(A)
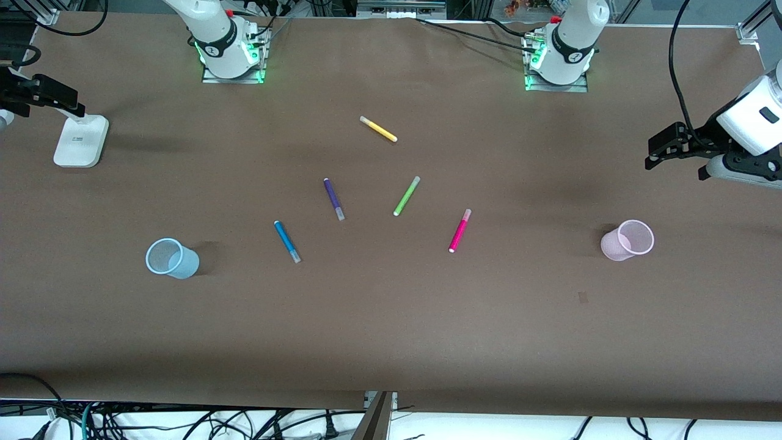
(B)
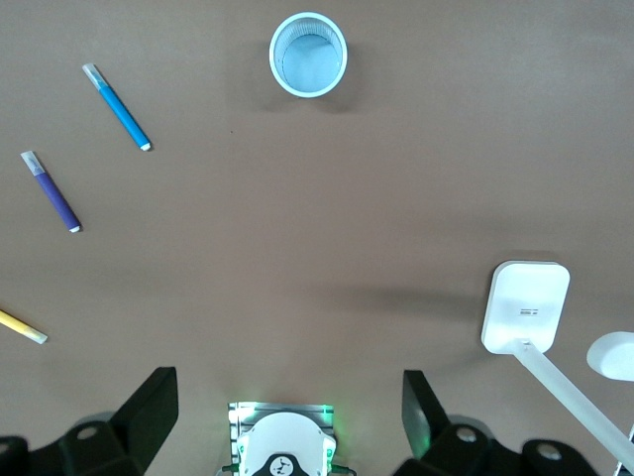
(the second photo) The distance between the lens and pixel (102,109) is 0.55 m.
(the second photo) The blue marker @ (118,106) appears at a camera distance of 0.54 m.
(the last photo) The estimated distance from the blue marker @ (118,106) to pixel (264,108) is 0.21 m.
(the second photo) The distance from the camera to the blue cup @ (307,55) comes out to 0.52 m.
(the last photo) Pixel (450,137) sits 0.56 m from the camera.
